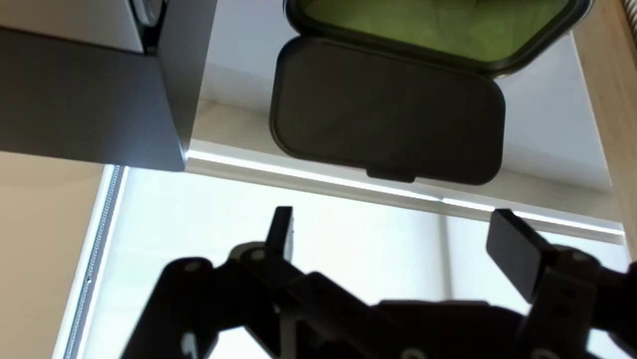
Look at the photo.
Prompt: Depth comparison between the spot at column 37, row 183 and the spot at column 484, row 128: which is farther?
Response: The spot at column 37, row 183.

Prompt: How far is the spot at column 37, row 183 from the spot at column 484, row 128 in inches?
Response: 29.7 inches.

Prompt: Checking: how far is the spot at column 470, row 45 from my camera right now in inches?
Response: 12.8 inches.

Prompt: Tell me the distance between the spot at column 555, row 147 and the spot at column 470, row 45. [inches]
Response: 31.0 inches.

Prompt: Which is nearer to us in this shot, the spot at column 555, row 147 or the spot at column 160, row 260?
Response: The spot at column 160, row 260.

Prompt: Where along the depth axis is the spot at column 443, row 44, counting from the camera in inches?
Response: 12.8 inches.

Prompt: How far off is the spot at column 443, row 44 from the spot at column 160, row 260 in inches?
Response: 27.2 inches.

